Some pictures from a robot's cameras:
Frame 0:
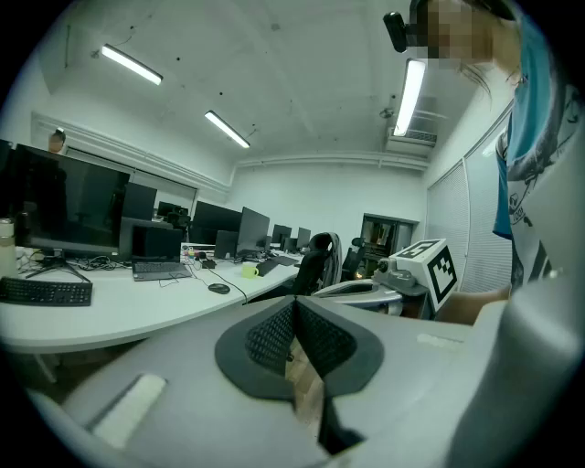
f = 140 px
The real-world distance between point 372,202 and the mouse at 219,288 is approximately 288 cm.
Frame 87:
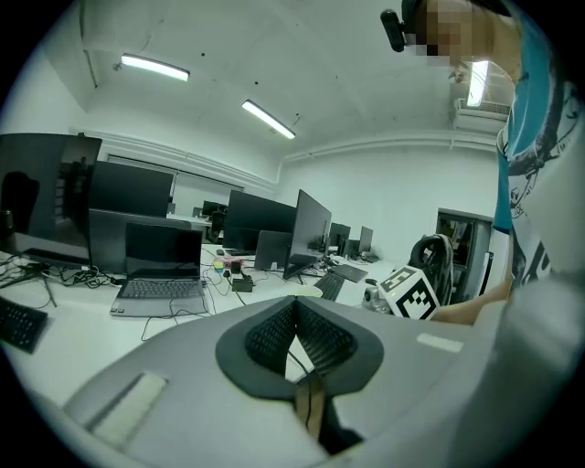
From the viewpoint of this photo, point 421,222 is 169 cm away.
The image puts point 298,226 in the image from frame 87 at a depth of 54 cm.
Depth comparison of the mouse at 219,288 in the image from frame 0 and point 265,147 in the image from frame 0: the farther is point 265,147 in the image from frame 0.
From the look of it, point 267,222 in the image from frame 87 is 94 cm from the camera.
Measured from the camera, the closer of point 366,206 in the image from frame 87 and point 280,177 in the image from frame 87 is point 366,206 in the image from frame 87.
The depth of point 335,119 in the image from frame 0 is 215 cm.
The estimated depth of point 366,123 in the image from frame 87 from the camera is 217 cm.
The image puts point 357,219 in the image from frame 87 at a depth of 238 cm.
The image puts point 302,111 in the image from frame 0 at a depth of 212 cm.
